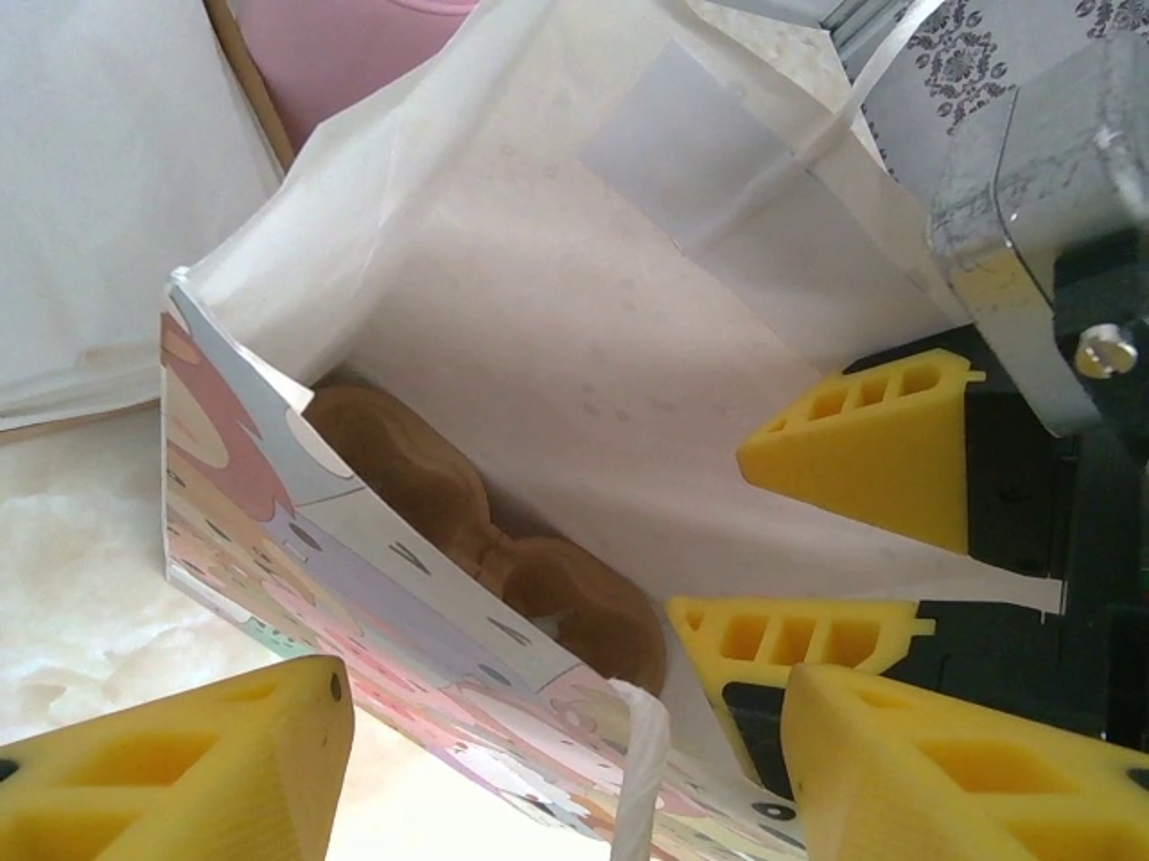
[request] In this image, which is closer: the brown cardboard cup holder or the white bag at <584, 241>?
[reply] The white bag
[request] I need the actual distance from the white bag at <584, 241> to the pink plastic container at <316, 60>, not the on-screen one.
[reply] 0.192 m
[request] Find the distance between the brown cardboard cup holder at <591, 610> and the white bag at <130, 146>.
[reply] 0.283 m
